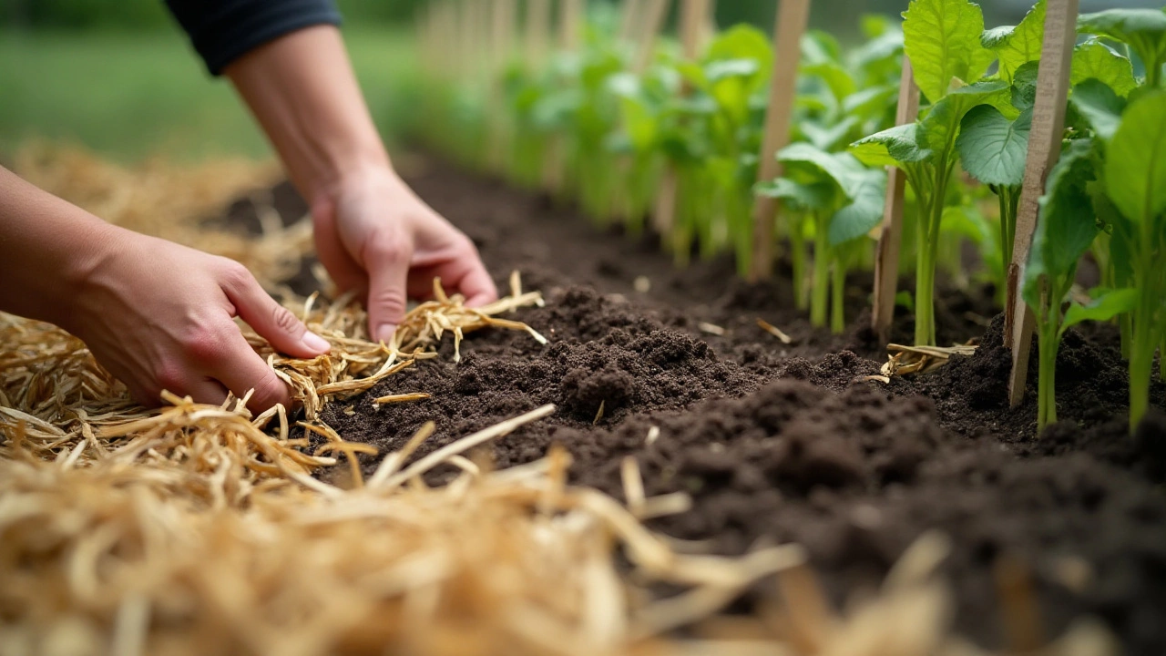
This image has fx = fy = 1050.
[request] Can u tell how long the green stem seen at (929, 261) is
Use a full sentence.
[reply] Taking its longest dimension, the green stem seen at (929, 261) measures about 13.4 cm.
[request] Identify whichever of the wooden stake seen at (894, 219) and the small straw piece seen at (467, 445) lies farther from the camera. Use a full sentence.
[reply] Comparing how far the wooden stake seen at (894, 219) and the small straw piece seen at (467, 445) are from the camera, the farther is the wooden stake.
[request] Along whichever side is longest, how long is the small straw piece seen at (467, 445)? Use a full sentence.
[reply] The object referred to as the small straw piece seen at (467, 445) is roughly 10.9 cm long.
